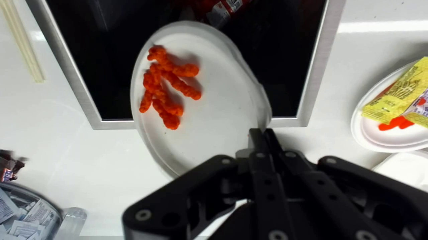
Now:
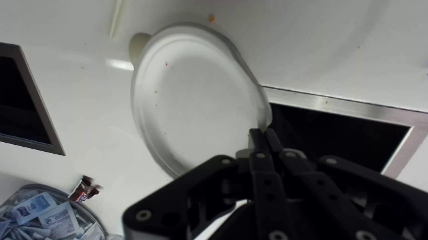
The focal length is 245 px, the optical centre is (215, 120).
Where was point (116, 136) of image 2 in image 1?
[8, 88]
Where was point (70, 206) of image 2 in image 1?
[1, 189]
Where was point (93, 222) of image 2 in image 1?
[36, 200]
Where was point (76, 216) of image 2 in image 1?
[11, 197]
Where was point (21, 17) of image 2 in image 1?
out of view
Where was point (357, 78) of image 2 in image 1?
out of view
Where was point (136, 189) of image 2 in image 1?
[65, 150]
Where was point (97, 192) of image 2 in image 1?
[22, 164]
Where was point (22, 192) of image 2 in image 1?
out of view
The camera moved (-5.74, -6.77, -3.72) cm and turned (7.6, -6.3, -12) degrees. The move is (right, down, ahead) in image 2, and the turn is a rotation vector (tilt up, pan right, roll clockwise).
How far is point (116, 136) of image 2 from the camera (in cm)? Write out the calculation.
In image 1: (8, 88)
Lens distortion: small
Corrected for the turn = (8, 88) rotated by (-7.6, 6.3, 12) degrees = (60, 86)
Parallax in x = 60 - 116 = -56 px
Pixels from centre = 60 - 215 = -155 px
Depth = (focal length * move right - pixels from centre * move ahead) / parallax = (245 * (-5.74) - (-155) * (-3.72)) / (-56) = (-1406.3 - 576.6) / (-56) = -1982.9 / (-56) = 35.4 cm
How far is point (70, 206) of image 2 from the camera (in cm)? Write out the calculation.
In image 1: (1, 189)
Lens distortion: small
Corrected for the turn = (1, 189) rotated by (-7.6, 6.3, 12) degrees = (26, 176)
Parallax in x = 26 - 70 = -44 px
Pixels from centre = 26 - 215 = -189 px
Depth = (focal length * move right - pixels from centre * move ahead) / parallax = (245 * (-5.74) - (-189) * (-3.72)) / (-44) = (-1406.3 - 703.08) / (-44) = -2109.38 / (-44) = 47.9 cm
